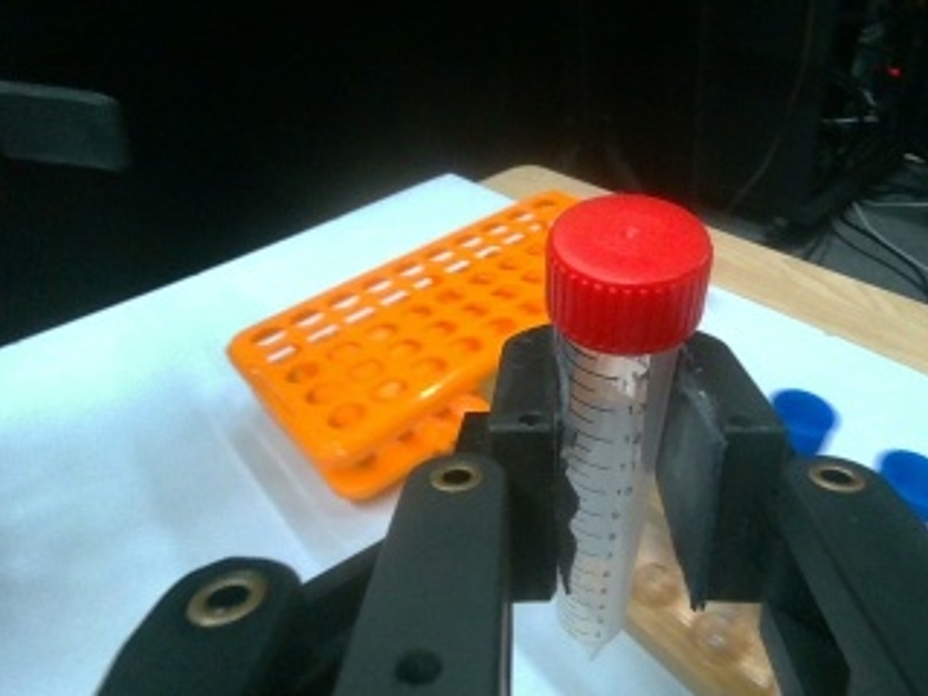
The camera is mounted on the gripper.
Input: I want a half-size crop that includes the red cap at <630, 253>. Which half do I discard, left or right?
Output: Left
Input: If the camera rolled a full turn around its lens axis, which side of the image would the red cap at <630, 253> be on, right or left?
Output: Right
